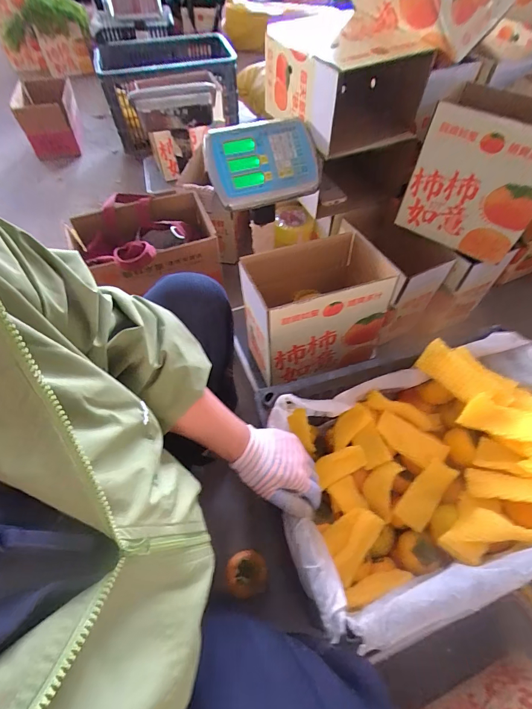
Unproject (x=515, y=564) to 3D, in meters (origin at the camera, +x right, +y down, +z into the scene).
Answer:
(0.310, 0.261, 0.426)

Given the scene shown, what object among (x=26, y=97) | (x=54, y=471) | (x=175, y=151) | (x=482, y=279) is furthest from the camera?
(x=26, y=97)

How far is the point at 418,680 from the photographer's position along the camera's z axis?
1.753 ft

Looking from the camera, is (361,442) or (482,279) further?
(482,279)

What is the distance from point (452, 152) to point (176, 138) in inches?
28.23

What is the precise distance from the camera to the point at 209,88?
2.645ft

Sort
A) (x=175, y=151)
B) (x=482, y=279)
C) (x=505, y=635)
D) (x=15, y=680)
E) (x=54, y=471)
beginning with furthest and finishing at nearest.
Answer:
(x=175, y=151) > (x=482, y=279) > (x=505, y=635) > (x=54, y=471) > (x=15, y=680)

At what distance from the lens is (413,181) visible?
817 mm

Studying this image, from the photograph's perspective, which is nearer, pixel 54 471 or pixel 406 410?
pixel 54 471

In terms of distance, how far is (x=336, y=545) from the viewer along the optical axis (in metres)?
0.548

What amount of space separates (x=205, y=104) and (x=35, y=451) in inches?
38.39

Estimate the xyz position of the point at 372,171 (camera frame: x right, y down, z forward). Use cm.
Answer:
(28.1, -48.4, 90.6)

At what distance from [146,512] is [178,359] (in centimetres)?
17.6

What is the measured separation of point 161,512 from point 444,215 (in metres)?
0.848

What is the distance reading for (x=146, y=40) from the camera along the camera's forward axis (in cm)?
120.0

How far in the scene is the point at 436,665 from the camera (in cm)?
54.1

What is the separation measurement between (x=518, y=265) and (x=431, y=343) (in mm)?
781

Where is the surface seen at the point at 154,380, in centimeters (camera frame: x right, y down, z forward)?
(-12.2, 2.8, 37.6)

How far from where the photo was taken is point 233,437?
1.425 ft

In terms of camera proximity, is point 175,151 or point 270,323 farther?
point 175,151

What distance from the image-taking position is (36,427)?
0.627 ft

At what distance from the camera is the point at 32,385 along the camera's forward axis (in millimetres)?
187

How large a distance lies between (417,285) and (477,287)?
0.212 meters
